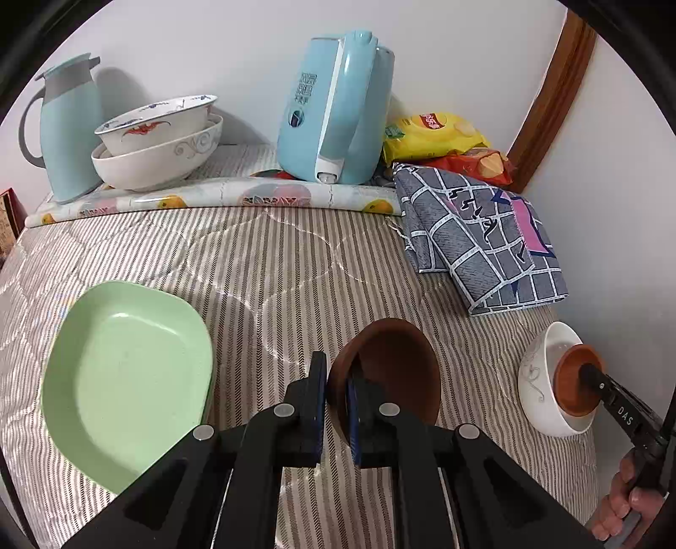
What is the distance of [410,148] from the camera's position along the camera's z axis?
12.79 inches

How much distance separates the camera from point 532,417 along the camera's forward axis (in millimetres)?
169

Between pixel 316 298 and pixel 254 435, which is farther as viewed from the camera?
pixel 316 298

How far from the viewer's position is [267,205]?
0.277 m

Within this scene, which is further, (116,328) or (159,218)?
(159,218)

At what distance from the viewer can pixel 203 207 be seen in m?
0.265

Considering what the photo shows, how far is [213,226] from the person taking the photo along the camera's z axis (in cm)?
25.1

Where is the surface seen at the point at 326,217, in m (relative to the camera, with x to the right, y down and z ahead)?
(-0.008, -0.089, 0.292)

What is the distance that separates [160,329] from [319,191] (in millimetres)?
214

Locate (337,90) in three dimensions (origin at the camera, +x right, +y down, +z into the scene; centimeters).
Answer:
(0.3, -18.5, 18.2)

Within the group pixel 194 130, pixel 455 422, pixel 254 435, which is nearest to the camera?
pixel 254 435

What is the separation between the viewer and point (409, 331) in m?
0.123

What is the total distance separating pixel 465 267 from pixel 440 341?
7.4 centimetres

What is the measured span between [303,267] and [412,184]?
0.495ft

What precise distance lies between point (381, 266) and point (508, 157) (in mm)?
490

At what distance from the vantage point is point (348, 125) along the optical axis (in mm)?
207

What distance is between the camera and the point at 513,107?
0.335 meters

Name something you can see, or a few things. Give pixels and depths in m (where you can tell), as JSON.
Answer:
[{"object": "light blue jug", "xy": [72, 131]}, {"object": "folded grey checked cloth", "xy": [478, 245], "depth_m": 0.224}, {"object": "light blue kettle", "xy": [338, 110], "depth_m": 0.193}, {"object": "dark brown bowl", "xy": [393, 372], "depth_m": 0.132}, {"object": "orange-brown bowl", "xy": [571, 384]}, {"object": "white bowl", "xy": [537, 380], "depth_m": 0.167}]
